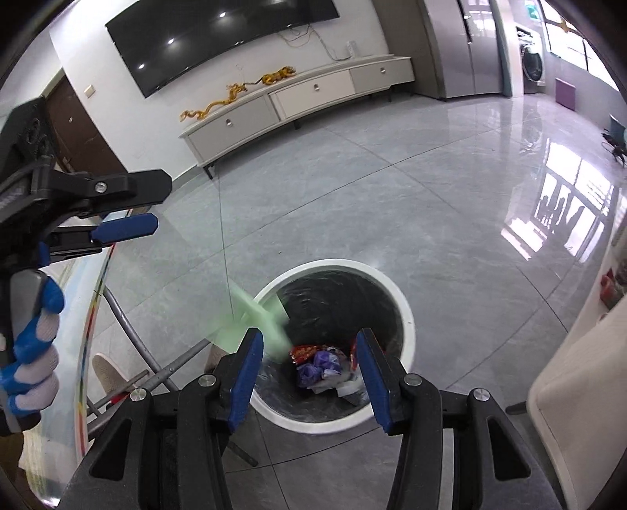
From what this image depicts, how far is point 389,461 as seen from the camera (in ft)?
1.23

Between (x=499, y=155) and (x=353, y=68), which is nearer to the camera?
(x=499, y=155)

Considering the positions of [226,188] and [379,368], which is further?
[226,188]

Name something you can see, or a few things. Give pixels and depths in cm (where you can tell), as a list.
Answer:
- green paper (255, 318)
- purple wrapper (318, 365): 41.1 cm

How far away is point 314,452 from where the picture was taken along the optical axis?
0.44 meters

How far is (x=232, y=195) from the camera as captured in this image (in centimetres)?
123.4

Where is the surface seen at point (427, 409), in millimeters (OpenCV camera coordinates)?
(37, 42, 60)

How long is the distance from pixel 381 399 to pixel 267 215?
98.8cm

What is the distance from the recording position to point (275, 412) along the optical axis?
0.26 metres

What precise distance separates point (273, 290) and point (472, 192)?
82.0cm

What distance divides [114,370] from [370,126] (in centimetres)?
177.3

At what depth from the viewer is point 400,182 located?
0.86m

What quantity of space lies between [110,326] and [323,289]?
1.29 m

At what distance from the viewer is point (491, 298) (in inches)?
19.73

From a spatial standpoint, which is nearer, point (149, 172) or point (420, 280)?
point (149, 172)

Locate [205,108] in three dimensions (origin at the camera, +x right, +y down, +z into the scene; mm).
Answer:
(-763, -1211, 1351)

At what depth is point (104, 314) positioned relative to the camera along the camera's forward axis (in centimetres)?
106.9

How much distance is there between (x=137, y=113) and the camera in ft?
3.79
